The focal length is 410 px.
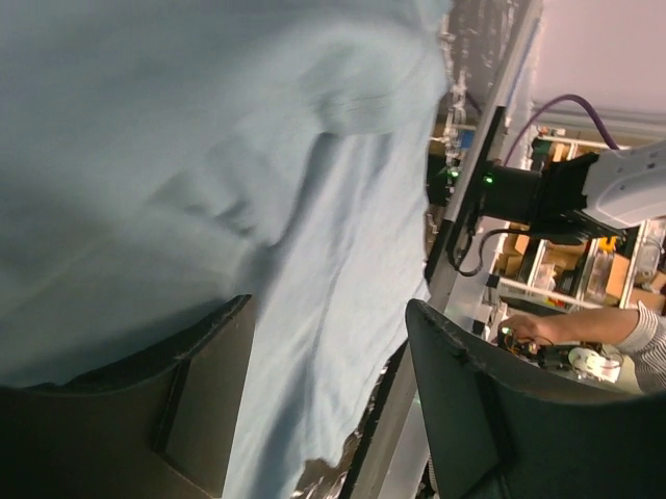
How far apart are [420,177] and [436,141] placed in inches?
1.57

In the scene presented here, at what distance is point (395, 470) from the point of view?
55.0cm

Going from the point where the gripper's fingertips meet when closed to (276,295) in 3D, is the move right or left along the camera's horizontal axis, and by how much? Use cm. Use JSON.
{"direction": "left", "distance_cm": 2.4}

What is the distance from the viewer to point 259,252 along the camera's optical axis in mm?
160

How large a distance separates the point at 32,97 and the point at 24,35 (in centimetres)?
1.0

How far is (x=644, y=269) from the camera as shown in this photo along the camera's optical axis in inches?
126.27

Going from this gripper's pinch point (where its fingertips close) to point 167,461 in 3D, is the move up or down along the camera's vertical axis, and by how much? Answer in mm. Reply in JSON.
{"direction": "down", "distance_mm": 19}

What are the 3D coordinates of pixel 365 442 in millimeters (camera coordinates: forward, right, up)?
(390, 30, -183)

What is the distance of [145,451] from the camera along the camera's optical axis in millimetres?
65

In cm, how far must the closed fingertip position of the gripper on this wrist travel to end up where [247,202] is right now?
4.8

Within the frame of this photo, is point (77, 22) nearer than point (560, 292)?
Yes

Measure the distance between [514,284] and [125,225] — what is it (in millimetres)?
3712

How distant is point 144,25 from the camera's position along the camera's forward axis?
0.292ft

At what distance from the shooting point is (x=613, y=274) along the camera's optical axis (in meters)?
3.28

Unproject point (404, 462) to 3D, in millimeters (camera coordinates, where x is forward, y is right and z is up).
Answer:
(590, 102, -306)

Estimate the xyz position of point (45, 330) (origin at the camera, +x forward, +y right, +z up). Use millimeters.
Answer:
(95, -69, -18)

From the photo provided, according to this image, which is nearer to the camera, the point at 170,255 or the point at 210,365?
the point at 210,365

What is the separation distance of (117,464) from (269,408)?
14.8 centimetres

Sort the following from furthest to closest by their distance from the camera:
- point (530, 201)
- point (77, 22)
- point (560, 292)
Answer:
point (560, 292), point (530, 201), point (77, 22)

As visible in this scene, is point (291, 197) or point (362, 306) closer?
point (291, 197)

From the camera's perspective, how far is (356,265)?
246 millimetres

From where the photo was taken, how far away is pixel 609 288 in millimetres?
3267

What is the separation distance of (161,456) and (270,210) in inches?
3.97

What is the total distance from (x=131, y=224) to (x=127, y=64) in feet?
0.13

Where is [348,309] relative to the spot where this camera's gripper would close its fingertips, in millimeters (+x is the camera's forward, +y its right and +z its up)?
(104, 10, -16)

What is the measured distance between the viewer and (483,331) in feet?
3.15

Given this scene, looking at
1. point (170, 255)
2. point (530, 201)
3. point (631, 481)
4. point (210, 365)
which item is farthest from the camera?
point (530, 201)
